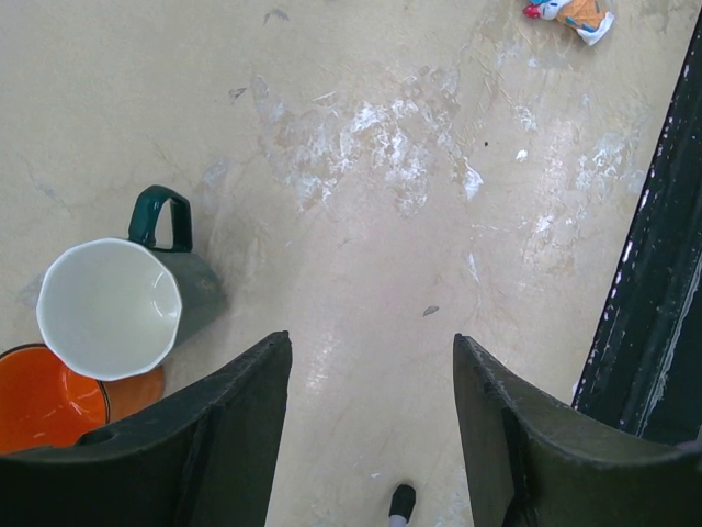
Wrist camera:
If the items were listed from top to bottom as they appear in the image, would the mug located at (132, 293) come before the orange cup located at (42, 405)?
Yes.
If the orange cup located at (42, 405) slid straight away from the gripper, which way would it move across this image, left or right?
Left.
